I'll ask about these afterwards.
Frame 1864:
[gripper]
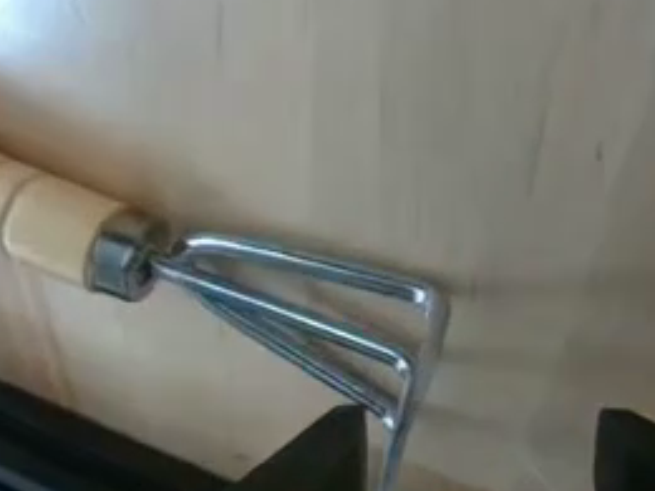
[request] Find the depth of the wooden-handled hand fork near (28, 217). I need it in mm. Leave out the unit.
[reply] 147
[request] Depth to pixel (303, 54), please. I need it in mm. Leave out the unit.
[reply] 120
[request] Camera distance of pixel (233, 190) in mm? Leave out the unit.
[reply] 137
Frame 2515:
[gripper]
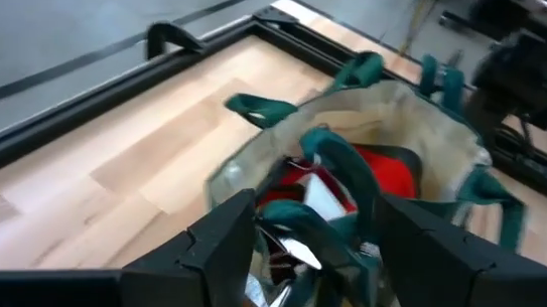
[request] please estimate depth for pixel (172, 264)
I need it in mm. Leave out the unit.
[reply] 61
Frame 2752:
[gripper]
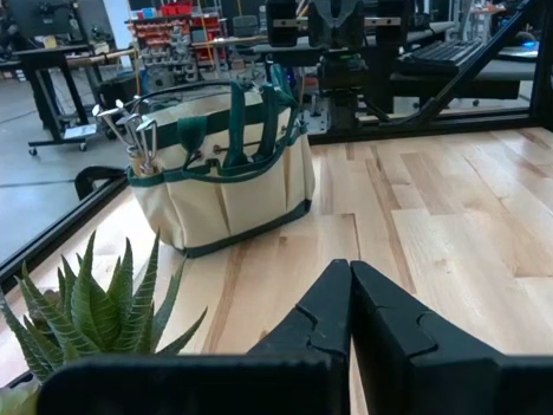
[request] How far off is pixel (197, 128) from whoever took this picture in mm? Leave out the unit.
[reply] 346
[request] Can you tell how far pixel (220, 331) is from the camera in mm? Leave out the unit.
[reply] 286
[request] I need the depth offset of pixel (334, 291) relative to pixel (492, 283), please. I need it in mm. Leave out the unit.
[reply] -188
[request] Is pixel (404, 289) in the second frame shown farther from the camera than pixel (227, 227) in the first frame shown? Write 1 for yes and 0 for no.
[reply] 0
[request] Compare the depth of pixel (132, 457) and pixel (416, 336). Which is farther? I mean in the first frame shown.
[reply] pixel (132, 457)
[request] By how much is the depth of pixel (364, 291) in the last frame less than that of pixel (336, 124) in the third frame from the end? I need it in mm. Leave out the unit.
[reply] 40
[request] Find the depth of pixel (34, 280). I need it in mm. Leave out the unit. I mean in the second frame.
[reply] 36
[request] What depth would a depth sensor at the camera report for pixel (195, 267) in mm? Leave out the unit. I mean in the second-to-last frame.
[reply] 60
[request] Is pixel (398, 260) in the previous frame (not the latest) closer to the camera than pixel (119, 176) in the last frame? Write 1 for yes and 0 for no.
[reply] 1
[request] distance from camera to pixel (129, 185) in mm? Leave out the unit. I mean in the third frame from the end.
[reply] 146
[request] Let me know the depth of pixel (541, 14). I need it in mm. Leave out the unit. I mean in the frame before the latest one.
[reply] 238
